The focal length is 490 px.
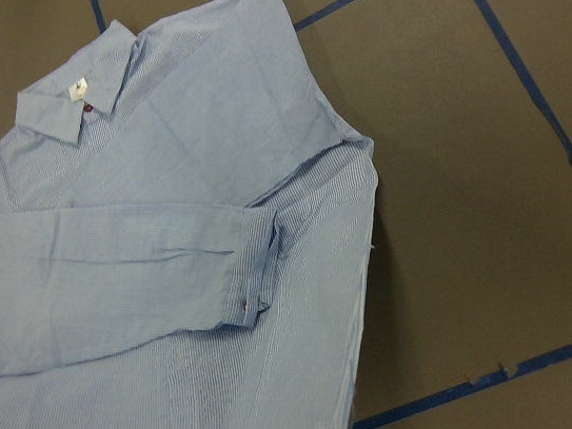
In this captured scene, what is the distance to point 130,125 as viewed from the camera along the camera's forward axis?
55.7 cm

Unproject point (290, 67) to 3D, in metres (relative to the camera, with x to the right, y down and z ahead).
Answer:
(0.005, -0.155, 0.514)

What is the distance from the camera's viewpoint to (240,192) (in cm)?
50.1

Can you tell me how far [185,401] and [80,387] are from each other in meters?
0.12

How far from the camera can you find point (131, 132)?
1.823 feet

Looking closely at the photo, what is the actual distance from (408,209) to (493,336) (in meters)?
0.13

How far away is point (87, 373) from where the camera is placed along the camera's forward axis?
48.1 cm

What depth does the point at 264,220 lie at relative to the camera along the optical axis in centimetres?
47.8

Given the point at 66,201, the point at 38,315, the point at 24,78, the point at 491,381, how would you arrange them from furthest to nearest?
the point at 24,78, the point at 66,201, the point at 38,315, the point at 491,381

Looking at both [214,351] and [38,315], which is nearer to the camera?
[214,351]

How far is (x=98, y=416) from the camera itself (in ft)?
1.49

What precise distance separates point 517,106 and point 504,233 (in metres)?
0.12

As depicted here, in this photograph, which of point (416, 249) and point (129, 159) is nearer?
point (416, 249)

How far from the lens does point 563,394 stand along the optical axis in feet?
1.26

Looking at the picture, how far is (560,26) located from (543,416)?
341 mm

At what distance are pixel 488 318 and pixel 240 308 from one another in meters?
0.22

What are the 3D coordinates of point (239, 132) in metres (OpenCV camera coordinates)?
(-0.048, -0.086, 0.509)

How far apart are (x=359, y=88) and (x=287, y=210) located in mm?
144

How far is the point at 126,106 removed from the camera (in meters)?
0.57

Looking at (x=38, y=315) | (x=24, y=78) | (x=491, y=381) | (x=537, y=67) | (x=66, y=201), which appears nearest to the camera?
(x=491, y=381)

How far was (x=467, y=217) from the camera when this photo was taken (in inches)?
17.03

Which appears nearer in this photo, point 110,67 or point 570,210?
point 570,210

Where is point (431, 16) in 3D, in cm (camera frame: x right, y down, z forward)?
(14.5, -19.8, 47.9)
